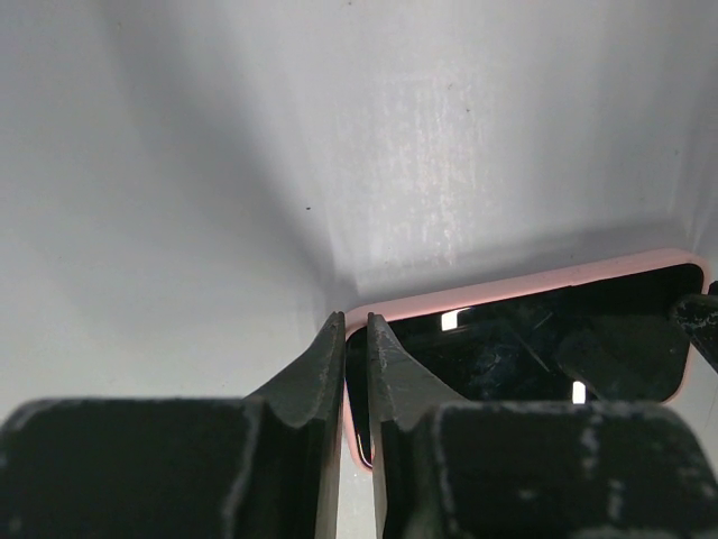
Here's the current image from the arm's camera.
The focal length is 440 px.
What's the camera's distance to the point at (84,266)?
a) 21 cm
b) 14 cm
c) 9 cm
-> b
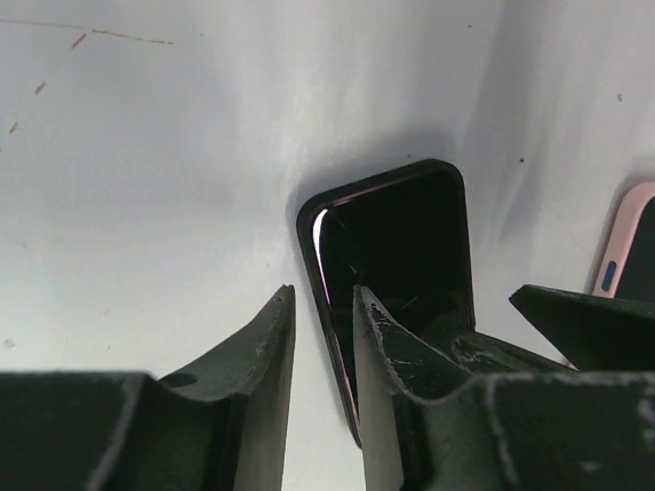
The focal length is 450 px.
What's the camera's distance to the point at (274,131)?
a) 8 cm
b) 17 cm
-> b
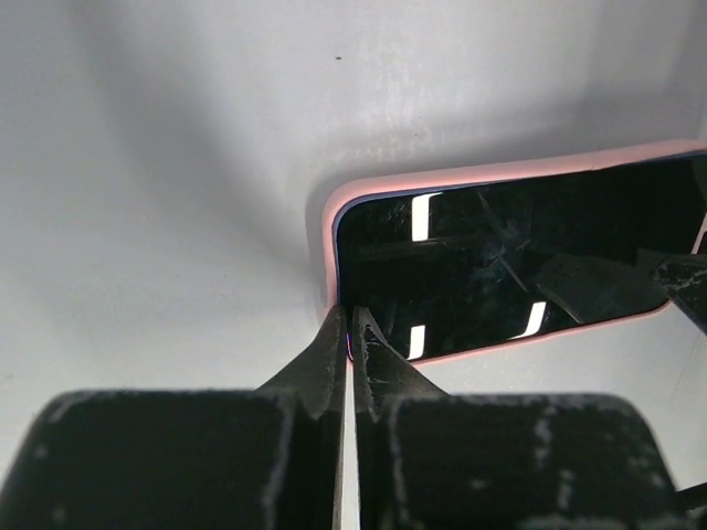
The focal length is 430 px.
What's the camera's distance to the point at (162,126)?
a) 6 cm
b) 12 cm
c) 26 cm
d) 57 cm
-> b
